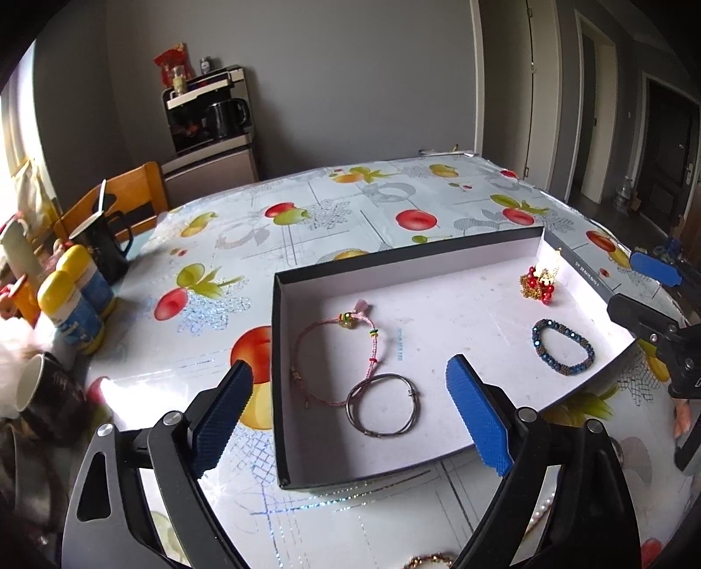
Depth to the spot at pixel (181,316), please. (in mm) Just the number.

254

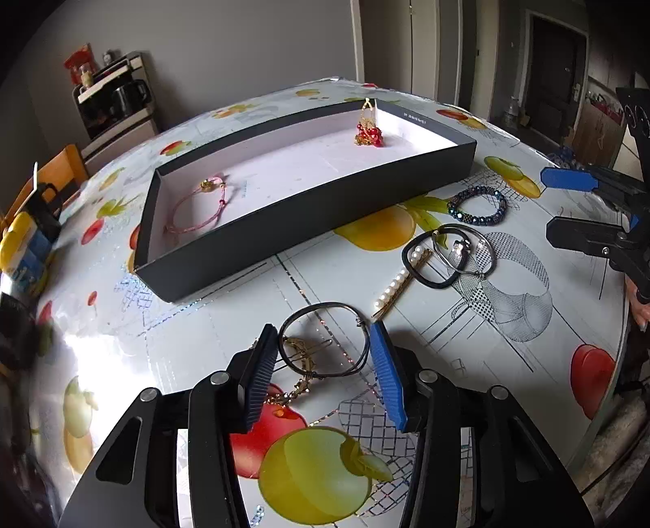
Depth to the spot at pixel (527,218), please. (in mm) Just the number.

172

